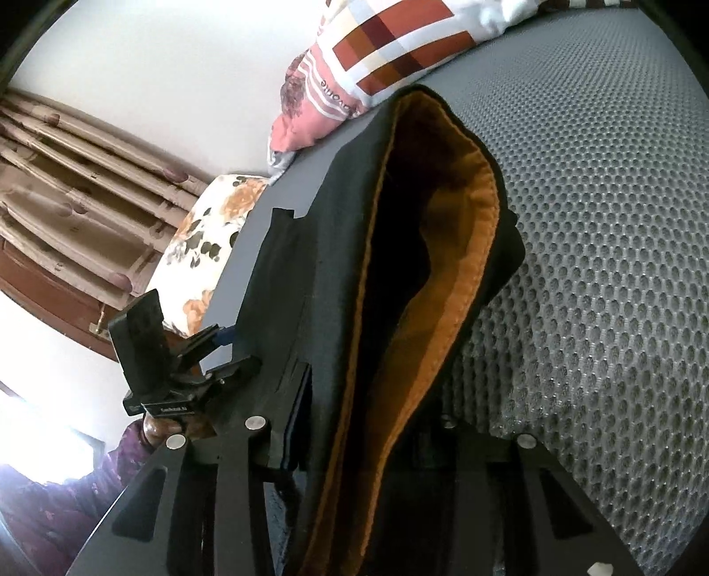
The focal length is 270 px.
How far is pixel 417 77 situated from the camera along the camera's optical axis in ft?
0.782

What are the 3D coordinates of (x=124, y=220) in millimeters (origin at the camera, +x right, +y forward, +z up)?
(-951, 810, 340)

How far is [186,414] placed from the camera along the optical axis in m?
0.184

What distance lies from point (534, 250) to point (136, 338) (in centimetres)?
29.2

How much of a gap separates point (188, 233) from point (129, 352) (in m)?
0.775

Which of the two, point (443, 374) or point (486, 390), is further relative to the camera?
point (486, 390)

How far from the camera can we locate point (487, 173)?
7.1cm

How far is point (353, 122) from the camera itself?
14.17 inches

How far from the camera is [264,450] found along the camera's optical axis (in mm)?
74

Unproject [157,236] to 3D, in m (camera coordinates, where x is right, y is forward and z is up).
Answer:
(-0.821, 0.921, 0.274)

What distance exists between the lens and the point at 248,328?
26.7 centimetres

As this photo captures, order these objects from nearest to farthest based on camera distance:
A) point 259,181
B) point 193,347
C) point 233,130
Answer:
point 193,347 < point 233,130 < point 259,181

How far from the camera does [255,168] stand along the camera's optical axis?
2.862 feet

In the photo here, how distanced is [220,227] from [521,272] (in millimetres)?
863

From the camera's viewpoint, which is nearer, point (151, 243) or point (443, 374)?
point (443, 374)

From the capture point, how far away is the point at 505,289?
0.336ft

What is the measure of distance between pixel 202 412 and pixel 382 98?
0.406m

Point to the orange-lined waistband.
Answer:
(425, 275)
